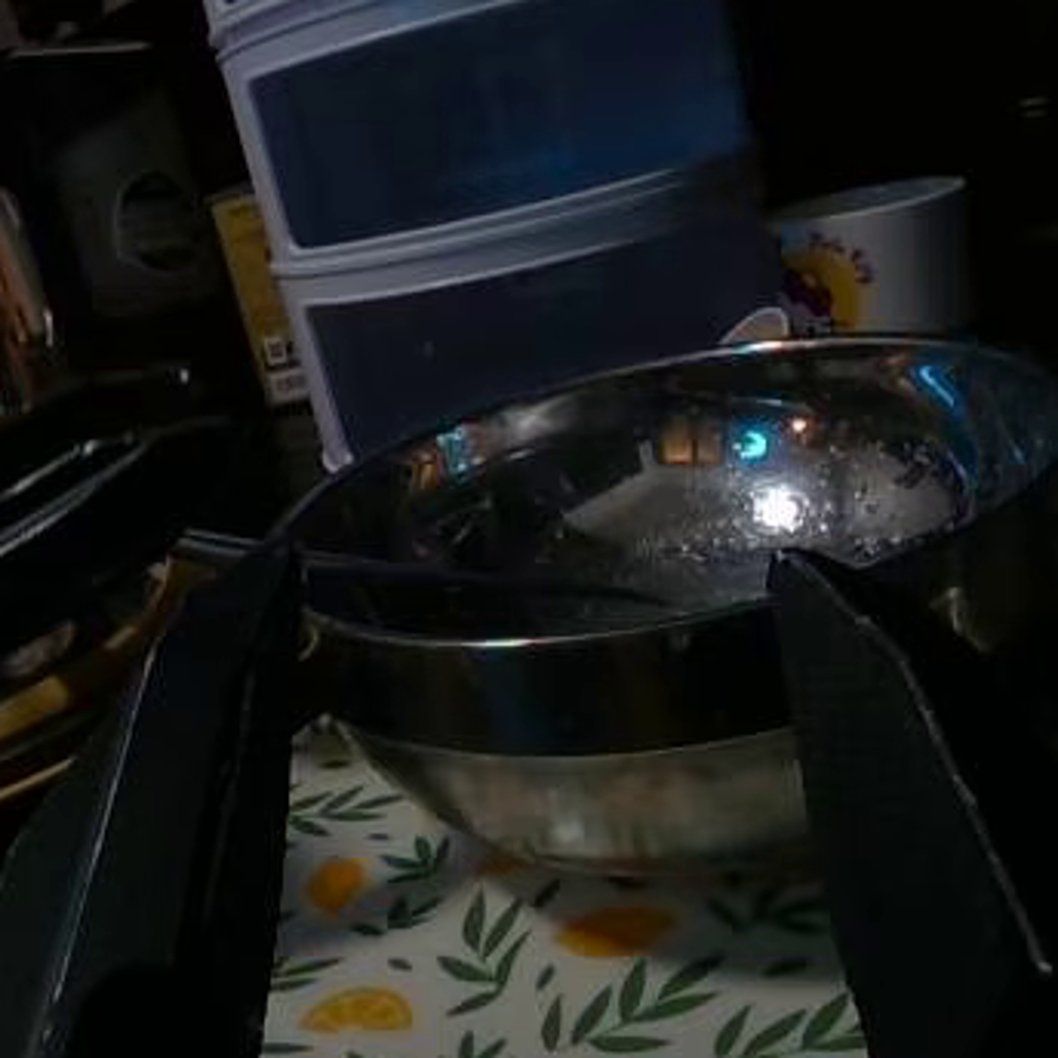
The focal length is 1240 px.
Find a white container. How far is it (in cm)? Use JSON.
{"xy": [370, 84], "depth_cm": 51.0}
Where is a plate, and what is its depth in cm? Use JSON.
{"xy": [469, 1001], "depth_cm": 22.8}
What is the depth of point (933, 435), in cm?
27.0
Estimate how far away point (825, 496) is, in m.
0.284
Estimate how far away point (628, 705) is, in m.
0.196
